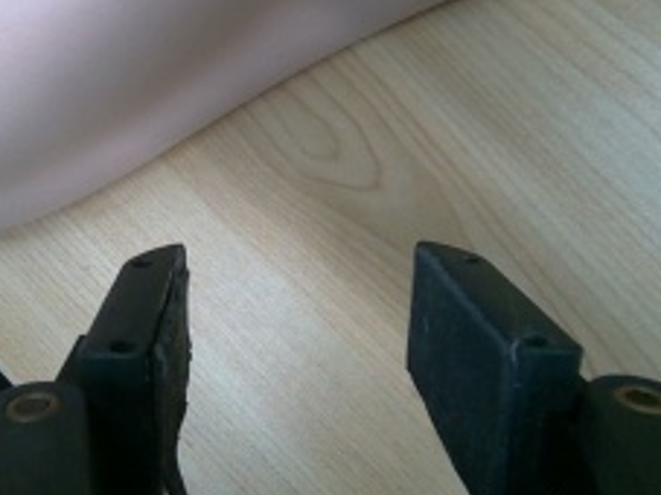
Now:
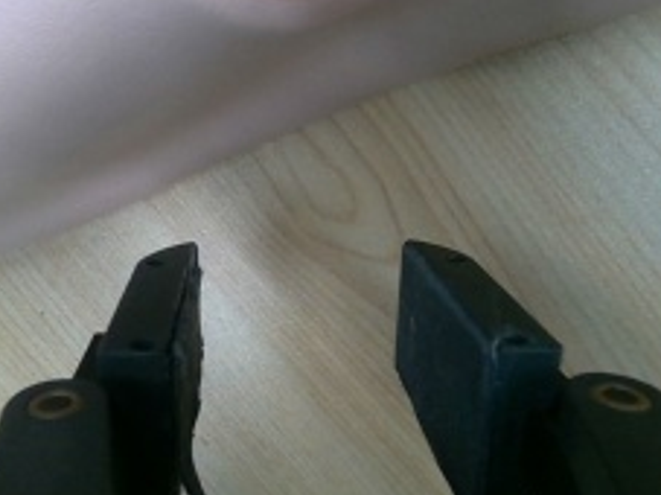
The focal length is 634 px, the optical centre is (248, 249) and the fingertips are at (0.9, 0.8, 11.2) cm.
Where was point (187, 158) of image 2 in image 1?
[194, 113]
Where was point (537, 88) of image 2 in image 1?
[477, 34]
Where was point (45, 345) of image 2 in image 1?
[89, 294]
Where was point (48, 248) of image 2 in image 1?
[86, 210]
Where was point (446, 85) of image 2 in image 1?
[400, 38]
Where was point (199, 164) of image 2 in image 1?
[204, 120]
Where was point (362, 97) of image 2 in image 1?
[331, 51]
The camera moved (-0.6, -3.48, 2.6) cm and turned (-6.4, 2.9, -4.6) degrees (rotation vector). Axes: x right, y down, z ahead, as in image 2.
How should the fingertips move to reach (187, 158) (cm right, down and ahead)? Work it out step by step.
Match in image 1: (194, 113)
Lens distortion: small
Without the rotation = (194, 113) rotated by (6.4, -2.9, 4.6) degrees = (174, 30)
Disparity in y = 30 - 158 = -128 px
Pixels from centre = 30 - 249 = -219 px
Depth = (focal length * move down - pixels from centre * move ahead) / disparity = (634 * (-3.48) - (-219) * 2.6) / (-128) = (-2206.32 - (-569.4)) / (-128) = -1636.92 / (-128) = 12.8 cm
Right of the camera = (x - centre x) * depth / focal length = (187 - 248) * 12.8 / 634 = -1.2 cm
Down from the camera = (y - centre y) * depth / focal length = (158 - 249) * 12.8 / 634 = -1.8 cm
Offset = (right, down, depth) - fingertips = (-1.2, -1.8, 12.8) - (0.9, 0.8, 11.2) = (-2.1, -2.6, 1.6) cm
Would closing now pinch that exact spot? no
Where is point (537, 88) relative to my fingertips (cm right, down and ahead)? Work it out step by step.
Match in image 1: (477, 34)
Lens distortion: small
Without the rotation = (477, 34) rotated by (6.4, -2.9, 4.6) degrees = (470, -25)
Disparity in y = -25 - 88 = -113 px
Pixels from centre = -25 - 249 = -274 px
Depth = (focal length * move down - pixels from centre * move ahead) / disparity = (634 * (-3.48) - (-274) * 2.6) / (-113) = (-2206.32 - (-712.4)) / (-113) = -1493.92 / (-113) = 13.2 cm
Right of the camera = (x - centre x) * depth / focal length = (537 - 248) * 13.2 / 634 = 6.0 cm
Down from the camera = (y - centre y) * depth / focal length = (88 - 249) * 13.2 / 634 = -3.4 cm
Offset = (right, down, depth) - fingertips = (6.0, -3.4, 13.2) - (0.9, 0.8, 11.2) = (5.1, -4.2, 2.0) cm
Would closing now pinch that exact spot? no
